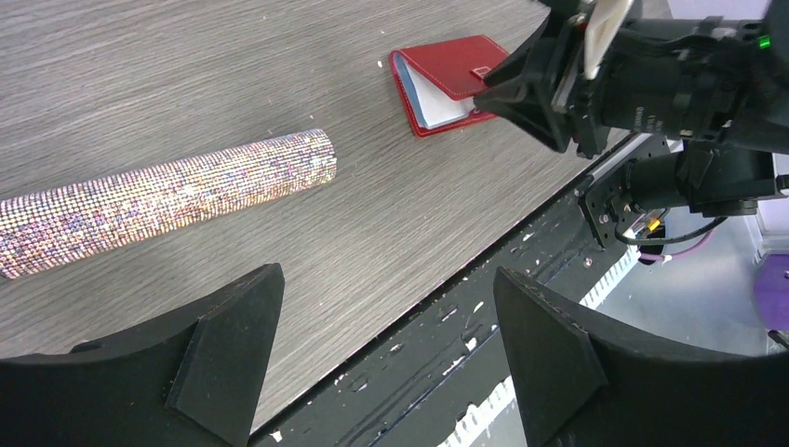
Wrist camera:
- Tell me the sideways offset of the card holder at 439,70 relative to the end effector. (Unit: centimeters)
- 4.0 centimeters right
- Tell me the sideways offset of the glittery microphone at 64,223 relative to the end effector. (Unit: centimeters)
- 15.8 centimeters left
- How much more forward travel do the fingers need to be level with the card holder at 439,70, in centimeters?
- ~21.8 centimeters
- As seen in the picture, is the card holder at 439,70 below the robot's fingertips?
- no
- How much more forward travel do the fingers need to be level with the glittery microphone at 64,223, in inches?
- ~1.7 inches
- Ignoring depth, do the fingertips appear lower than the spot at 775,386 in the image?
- no
